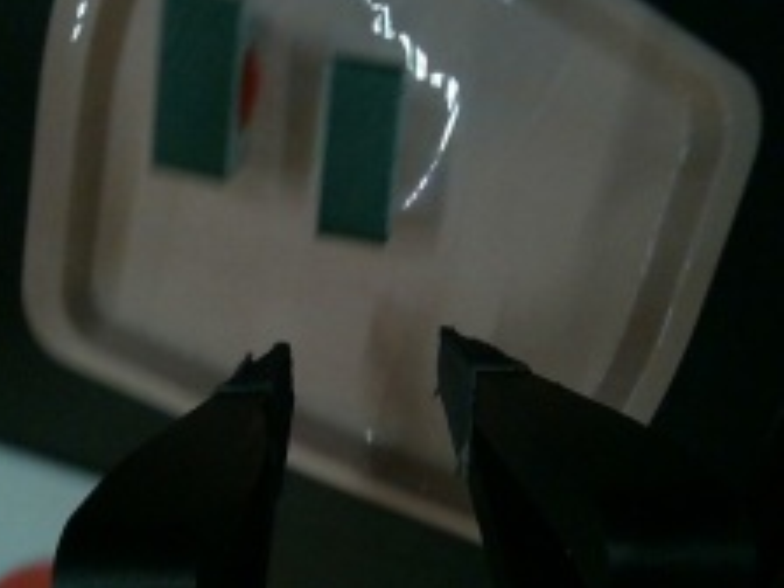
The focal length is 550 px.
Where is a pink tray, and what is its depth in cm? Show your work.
Position in the image: (607, 103)
Edges: (45, 43), (701, 297)
Span in pixels = sqrt((701 - 45)^2 + (297 - 43)^2) = 703 px
Actual span ≈ 24.7 cm
Distance = focal length * actual span / span in pixels = 550 * 24.7 / 703 = 19.3 cm
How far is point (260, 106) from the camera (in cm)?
18.9
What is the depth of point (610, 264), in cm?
20.6
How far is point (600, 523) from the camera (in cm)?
7.2
